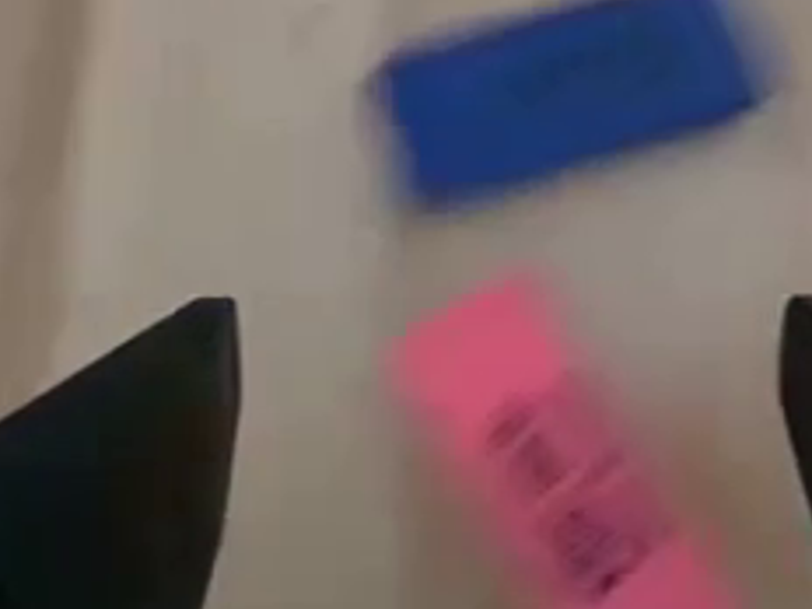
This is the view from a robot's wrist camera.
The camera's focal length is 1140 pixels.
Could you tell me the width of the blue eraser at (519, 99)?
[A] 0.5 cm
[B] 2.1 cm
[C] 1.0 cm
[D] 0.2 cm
B
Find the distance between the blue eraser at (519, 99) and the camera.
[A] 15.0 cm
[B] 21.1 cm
A
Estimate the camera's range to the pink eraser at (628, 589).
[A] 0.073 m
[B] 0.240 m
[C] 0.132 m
C
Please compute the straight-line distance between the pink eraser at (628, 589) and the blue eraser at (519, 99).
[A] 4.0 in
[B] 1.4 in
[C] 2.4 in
C
